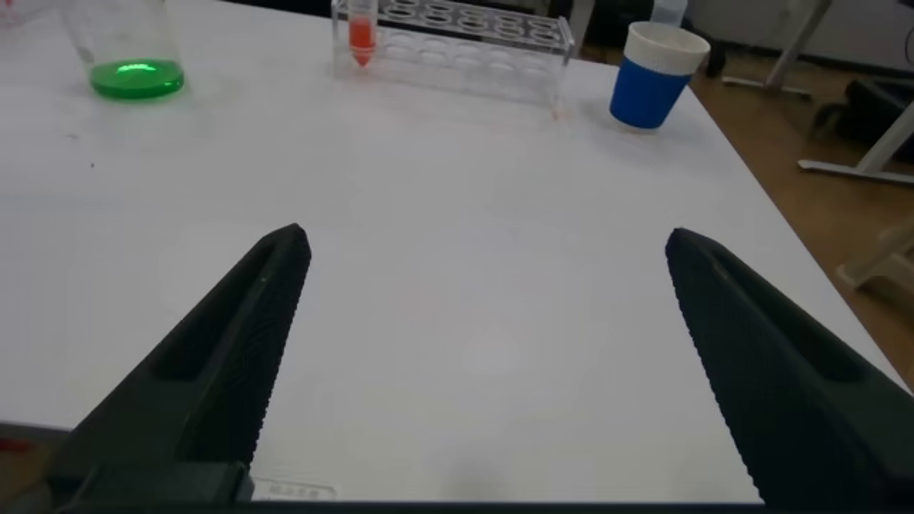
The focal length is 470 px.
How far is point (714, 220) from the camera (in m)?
0.400
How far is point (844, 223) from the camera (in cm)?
179.9
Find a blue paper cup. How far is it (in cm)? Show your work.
Pixel: (664, 50)
Edge pixels: (620, 68), (685, 84)
Size in pixels = sqrt((685 - 620)^2 + (84 - 68)^2) = 67 px
True size: about 6.5 cm
Depth = focal length * true size / size in pixels = 470 * 6.5 / 67 = 45.6 cm
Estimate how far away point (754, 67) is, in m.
3.002
